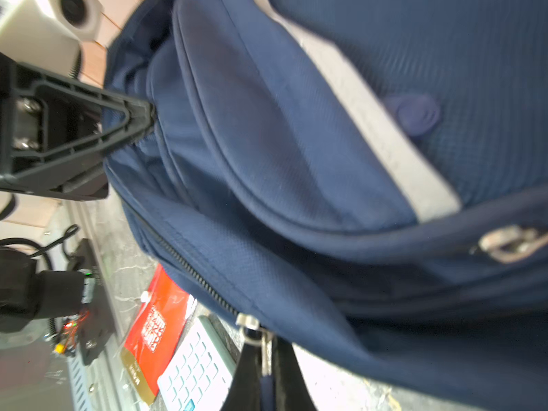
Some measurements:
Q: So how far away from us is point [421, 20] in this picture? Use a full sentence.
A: Along the camera's viewing axis, point [421, 20] is 67 mm out.
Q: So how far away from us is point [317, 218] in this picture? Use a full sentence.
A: Along the camera's viewing axis, point [317, 218] is 68 mm out.
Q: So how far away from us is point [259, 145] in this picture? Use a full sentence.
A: Along the camera's viewing axis, point [259, 145] is 79 mm out.
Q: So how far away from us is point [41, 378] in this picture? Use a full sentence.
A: Along the camera's viewing axis, point [41, 378] is 374 mm out.
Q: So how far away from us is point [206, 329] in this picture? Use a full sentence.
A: Along the camera's viewing axis, point [206, 329] is 216 mm out.
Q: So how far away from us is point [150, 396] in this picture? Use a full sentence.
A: Along the camera's viewing axis, point [150, 396] is 242 mm out.
